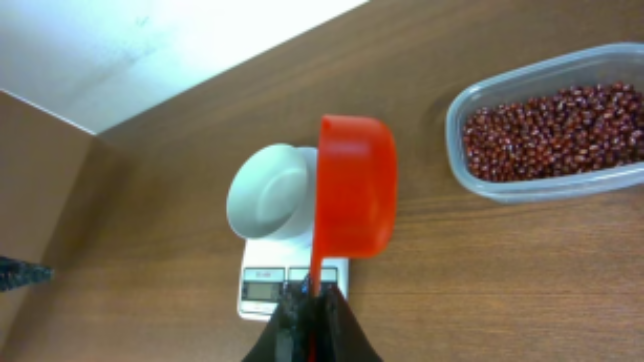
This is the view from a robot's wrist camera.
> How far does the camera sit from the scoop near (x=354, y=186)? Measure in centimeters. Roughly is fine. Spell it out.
Nine centimetres.
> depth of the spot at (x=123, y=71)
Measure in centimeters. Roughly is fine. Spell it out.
Seventy-six centimetres.
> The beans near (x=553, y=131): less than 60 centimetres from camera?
Yes.
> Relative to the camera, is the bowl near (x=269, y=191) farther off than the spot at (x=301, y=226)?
Yes.
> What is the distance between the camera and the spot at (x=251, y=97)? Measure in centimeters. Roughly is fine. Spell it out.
Sixty-four centimetres.
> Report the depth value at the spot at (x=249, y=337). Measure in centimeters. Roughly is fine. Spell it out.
Forty-one centimetres.
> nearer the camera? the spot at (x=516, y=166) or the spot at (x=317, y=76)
The spot at (x=516, y=166).
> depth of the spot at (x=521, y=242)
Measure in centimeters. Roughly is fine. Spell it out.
Thirty centimetres.
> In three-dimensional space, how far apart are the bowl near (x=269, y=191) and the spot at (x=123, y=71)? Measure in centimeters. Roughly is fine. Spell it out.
Fifty-seven centimetres.
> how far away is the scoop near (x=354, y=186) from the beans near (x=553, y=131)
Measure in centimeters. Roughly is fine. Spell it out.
Twenty-seven centimetres.
